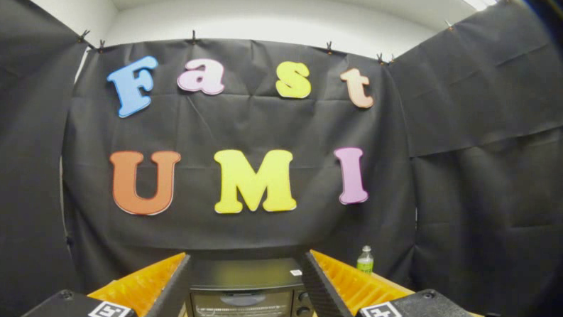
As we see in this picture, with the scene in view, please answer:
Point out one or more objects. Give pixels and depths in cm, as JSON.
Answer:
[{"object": "black toaster oven", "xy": [248, 293], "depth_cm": 46.0}, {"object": "green label", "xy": [364, 260], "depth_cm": 70.6}]

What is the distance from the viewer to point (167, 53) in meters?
0.968

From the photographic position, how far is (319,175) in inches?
41.19

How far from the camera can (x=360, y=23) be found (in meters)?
1.558

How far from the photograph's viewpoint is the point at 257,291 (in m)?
0.467

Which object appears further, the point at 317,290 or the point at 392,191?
the point at 392,191

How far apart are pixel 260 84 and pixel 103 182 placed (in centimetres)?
90.3

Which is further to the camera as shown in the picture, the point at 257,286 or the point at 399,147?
the point at 399,147

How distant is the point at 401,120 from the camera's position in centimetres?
123.6

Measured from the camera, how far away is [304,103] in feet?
3.702

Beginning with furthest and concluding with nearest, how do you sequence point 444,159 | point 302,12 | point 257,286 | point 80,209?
point 302,12 → point 444,159 → point 80,209 → point 257,286

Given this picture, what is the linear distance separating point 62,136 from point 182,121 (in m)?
0.604

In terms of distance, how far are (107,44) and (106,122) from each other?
65.5cm

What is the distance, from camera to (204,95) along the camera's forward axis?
3.235 ft

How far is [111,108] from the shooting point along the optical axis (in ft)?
2.698

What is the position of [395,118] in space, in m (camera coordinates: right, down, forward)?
(0.692, -0.276, 1.227)

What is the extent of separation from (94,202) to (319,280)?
100.0 cm

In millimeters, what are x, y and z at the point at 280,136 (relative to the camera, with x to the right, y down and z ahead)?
(-5, -118, 1053)
